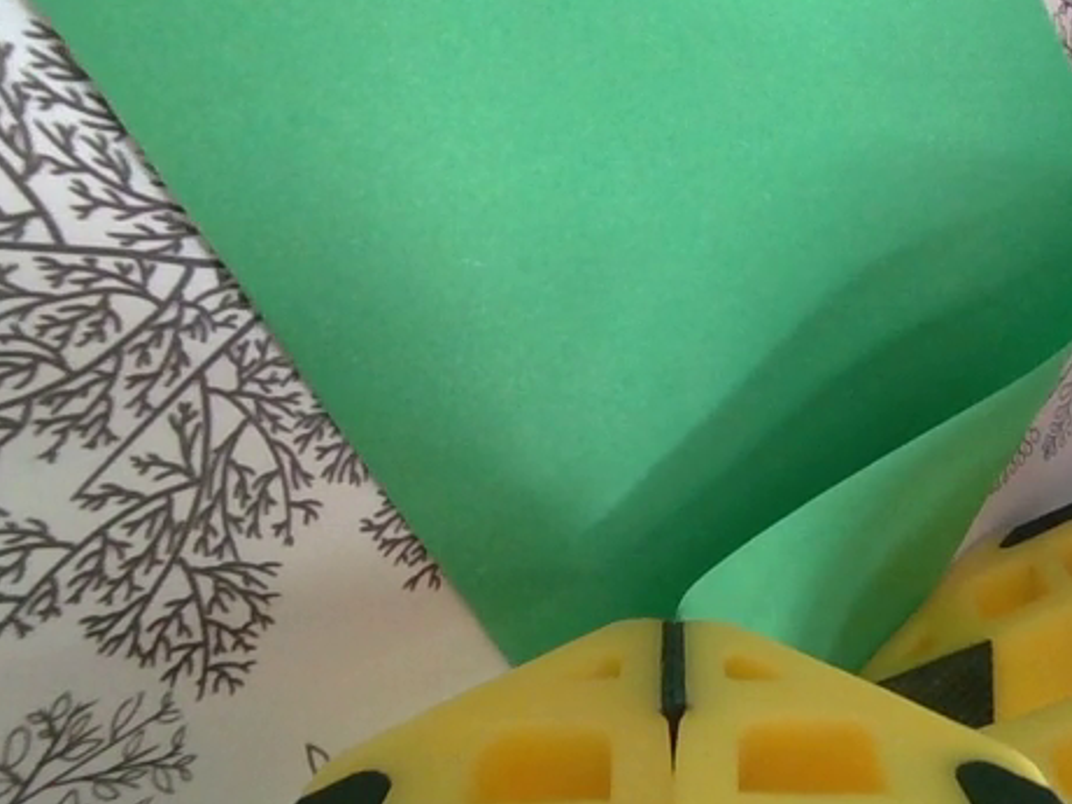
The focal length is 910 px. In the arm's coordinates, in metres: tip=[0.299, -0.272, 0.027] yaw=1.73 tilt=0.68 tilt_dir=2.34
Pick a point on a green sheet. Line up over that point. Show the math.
Green sheet: at (630, 129)
Spot straight below the gripper: (620, 632)
Error right in the image ≈ 0.002 m
Error up in the image ≈ 0.055 m
Image right, in the arm's axes = (cos(yaw), sin(yaw)) = (cos(1.73), sin(1.73)) = (-0.159, 0.987)
Image up, in the arm's axes = (-sin(yaw), cos(yaw)) = (-0.987, -0.159)
Move = error right × image right + error up × image up = 0.002 × (-0.159, 0.987) + 0.055 × (-0.987, -0.159) = (-0.055, -0.007) m
Goal = tip + move = (0.299, -0.272) + (-0.055, -0.007) = (0.244, -0.279) m
Length of the move = √((-0.055)² + (-0.007)²) = 0.055 m
Already lined up (within 0.02 m)? 0.055 ≥ 0.02, so no
